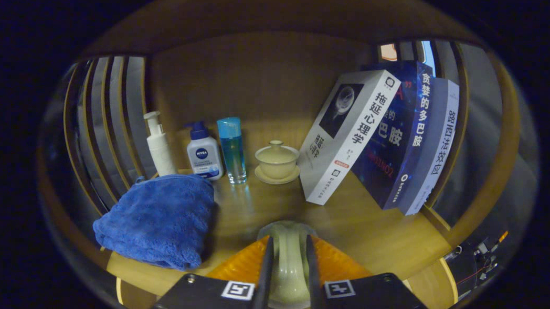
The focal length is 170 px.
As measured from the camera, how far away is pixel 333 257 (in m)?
0.09

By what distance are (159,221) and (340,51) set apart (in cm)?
47.9

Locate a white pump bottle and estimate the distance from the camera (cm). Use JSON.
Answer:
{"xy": [159, 145], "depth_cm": 28.5}

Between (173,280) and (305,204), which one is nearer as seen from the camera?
(173,280)

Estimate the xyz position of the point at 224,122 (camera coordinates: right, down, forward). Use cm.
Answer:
(-8.4, -6.2, 27.4)

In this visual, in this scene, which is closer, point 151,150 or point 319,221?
point 319,221

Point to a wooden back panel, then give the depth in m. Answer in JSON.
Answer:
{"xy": [256, 77], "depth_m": 0.327}

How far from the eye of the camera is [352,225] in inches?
8.00

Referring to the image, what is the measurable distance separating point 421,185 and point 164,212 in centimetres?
35.2

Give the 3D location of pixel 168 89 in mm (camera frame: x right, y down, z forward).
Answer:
(-245, -176, 310)

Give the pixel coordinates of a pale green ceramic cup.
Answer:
(288,264)

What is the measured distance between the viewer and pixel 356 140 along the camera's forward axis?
0.21 meters

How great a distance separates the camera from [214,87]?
32.6 cm

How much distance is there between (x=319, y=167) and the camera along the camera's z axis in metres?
0.25

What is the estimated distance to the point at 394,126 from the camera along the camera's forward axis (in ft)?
0.67

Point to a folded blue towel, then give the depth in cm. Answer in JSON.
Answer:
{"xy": [159, 219], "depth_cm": 15.7}

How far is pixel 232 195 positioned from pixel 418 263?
0.32m

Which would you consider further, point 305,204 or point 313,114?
point 313,114

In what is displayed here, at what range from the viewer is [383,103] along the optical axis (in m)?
0.19

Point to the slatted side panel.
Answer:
(477, 114)

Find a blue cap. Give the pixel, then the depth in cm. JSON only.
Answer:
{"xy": [198, 130], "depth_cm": 30.2}

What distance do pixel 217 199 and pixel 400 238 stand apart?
0.30 metres

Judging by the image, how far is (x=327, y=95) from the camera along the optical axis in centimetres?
35.2
